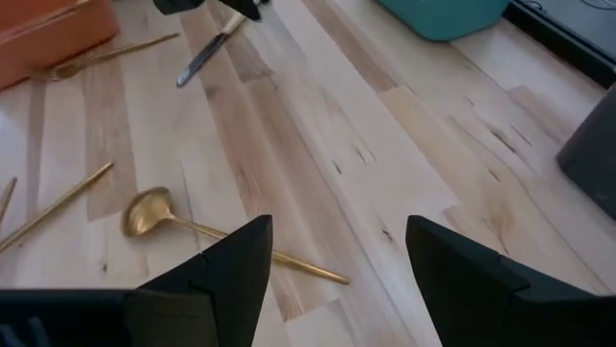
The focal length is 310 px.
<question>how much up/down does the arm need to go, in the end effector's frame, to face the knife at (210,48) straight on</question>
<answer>Up: 6.6 cm.</answer>
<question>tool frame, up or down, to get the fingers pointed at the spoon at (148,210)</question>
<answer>Down.</answer>
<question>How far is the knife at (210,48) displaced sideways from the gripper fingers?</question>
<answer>Left: 14.7 cm.</answer>
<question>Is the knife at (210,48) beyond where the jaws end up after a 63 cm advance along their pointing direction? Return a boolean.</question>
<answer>False</answer>
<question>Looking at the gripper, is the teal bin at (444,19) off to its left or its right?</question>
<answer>Right.</answer>
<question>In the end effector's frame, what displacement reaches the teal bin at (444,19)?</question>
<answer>Right: 14.1 cm; up: 9.7 cm; forward: 30.7 cm.</answer>
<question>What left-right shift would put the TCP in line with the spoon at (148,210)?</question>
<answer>Left: 15.3 cm.</answer>
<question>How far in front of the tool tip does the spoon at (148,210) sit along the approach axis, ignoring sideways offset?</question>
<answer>~14.3 cm.</answer>
